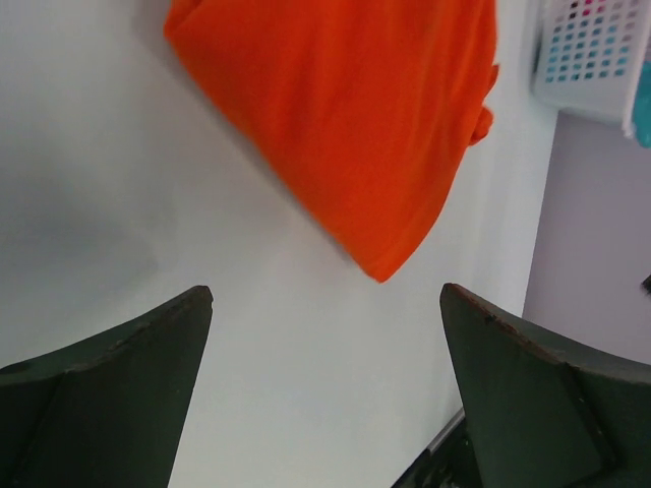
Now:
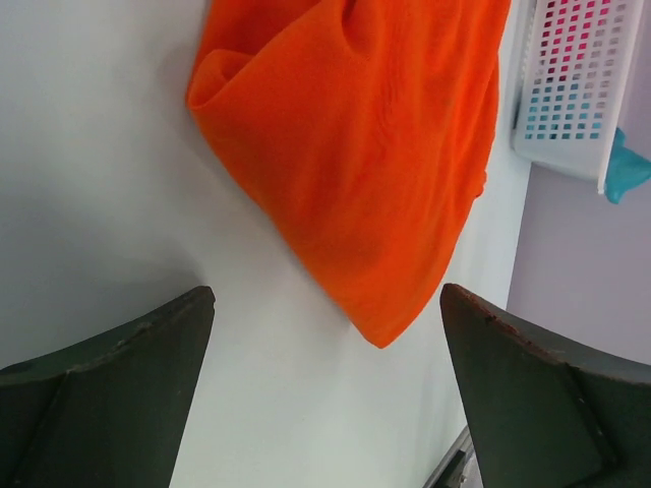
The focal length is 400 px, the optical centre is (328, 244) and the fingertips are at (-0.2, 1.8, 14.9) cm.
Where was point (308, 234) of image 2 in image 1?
[288, 159]
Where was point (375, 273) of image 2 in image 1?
[364, 201]
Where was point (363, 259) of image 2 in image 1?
[347, 187]
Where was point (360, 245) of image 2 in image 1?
[341, 172]
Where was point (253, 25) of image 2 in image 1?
out of view
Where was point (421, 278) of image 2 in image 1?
[414, 208]
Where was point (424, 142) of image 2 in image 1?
[402, 69]
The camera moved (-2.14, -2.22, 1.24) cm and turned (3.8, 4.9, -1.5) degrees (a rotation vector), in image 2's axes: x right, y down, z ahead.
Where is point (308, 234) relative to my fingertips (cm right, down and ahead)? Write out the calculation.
Match in image 1: (288, 159)
Lens distortion: small
Without the rotation = (288, 159) rotated by (-3.8, -4.9, 1.5) degrees = (256, 184)
Parallax in x = 256 − 308 = -52 px
Pixels from centre = 256 − 328 = -72 px
Depth = (focal length × move right − pixels from centre × move ahead) / parallax = (400 × (-2.14) − (-72) × 1.24) / (-52) = (-856 − (-89.28)) / (-52) = -766.72 / (-52) = 14.7 cm
Right of the camera = (x − centre x) × depth / focal length = (308 − 328) × 14.7 / 400 = -0.7 cm
Down from the camera = (y − centre y) × depth / focal length = (234 − 244) × 14.7 / 400 = -0.4 cm
Offset = (right, down, depth) − fingertips = (-0.7, -0.4, 14.7) − (-0.2, 1.8, 14.9) = (-0.5, -2.2, -0.2) cm
Would the fingertips close on that exact spot? no
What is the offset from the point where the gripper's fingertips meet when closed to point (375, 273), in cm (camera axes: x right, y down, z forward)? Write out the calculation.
Match in image 1: (364, 201)
Lens distortion: small
Without the rotation = (364, 201) rotated by (-3.8, -4.9, 1.5) degrees = (330, 228)
Parallax in x = 330 − 375 = -45 px
Pixels from centre = 330 − 328 = 2 px
Depth = (focal length × move right − pixels from centre × move ahead) / parallax = (400 × (-2.14) − 2 × 1.24) / (-45) = (-856 − 2.48) / (-45) = -858.48 / (-45) = 19.1 cm
Right of the camera = (x − centre x) × depth / focal length = (375 − 328) × 19.1 / 400 = 2.2 cm
Down from the camera = (y − centre y) × depth / focal length = (273 − 244) × 19.1 / 400 = 1.4 cm
Offset = (right, down, depth) − fingertips = (2.2, 1.4, 19.1) − (-0.2, 1.8, 14.9) = (2.4, -0.4, 4.2) cm
Would the fingertips close on that exact spot? no
